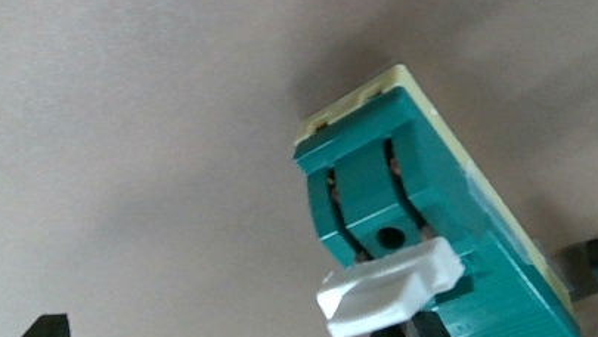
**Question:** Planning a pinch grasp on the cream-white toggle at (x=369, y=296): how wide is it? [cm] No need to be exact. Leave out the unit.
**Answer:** 2

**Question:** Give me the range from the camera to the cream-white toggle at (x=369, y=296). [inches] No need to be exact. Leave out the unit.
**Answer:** 6

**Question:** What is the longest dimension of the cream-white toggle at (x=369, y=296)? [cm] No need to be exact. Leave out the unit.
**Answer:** 4

